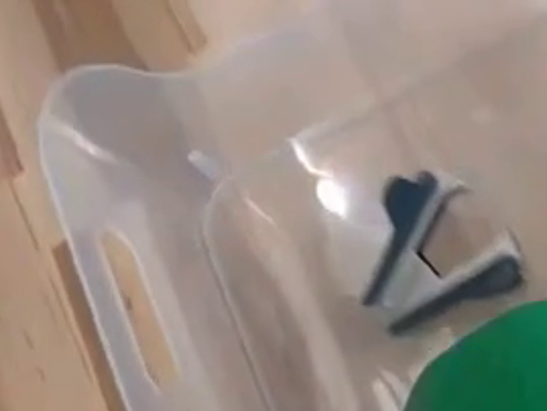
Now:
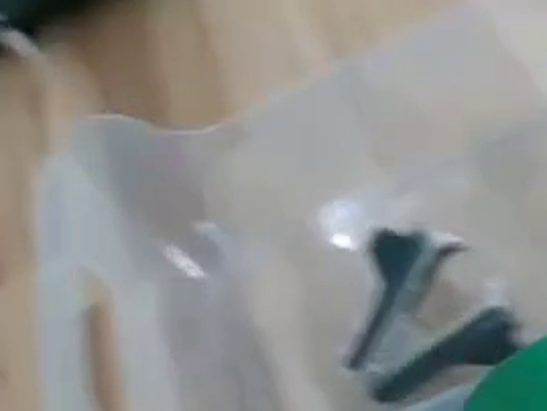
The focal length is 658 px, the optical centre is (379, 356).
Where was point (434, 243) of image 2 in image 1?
[441, 188]
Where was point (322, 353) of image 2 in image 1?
[328, 282]
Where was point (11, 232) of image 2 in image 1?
out of view
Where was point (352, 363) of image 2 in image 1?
[367, 300]
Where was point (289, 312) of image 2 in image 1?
[289, 240]
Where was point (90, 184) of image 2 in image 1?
[86, 141]
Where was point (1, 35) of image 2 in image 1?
out of view
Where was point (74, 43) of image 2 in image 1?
out of view
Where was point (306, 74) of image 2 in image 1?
out of view
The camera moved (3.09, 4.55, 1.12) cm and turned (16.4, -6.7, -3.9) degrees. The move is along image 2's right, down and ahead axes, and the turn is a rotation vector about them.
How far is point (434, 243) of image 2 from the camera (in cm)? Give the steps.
Same point in image 1: (441, 188)
Lens distortion: small
Corrected for the turn = (441, 188) rotated by (-16.4, 6.7, 3.9) degrees = (522, 386)
Parallax in y = 386 − 243 = 143 px
Pixels from centre = 386 − 356 = 30 px
Depth = (focal length × move down − pixels from centre × move ahead) / parallax = (658 × 4.55 − 30 × 1.12) / 143 = (2993.9 − 33.6) / 143 = 2960.3 / 143 = 20.7 cm
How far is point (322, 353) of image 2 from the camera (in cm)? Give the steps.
Same point in image 1: (328, 282)
Lens distortion: small
Corrected for the turn = (328, 282) rotated by (-16.4, 6.7, 3.9) degrees = (404, 471)
Parallax in y = 471 − 353 = 118 px
Pixels from centre = 471 − 356 = 115 px
Depth = (focal length × move down − pixels from centre × move ahead) / parallax = (658 × 4.55 − 115 × 1.12) / 118 = (2993.9 − 128.8) / 118 = 2865.1 / 118 = 24.3 cm
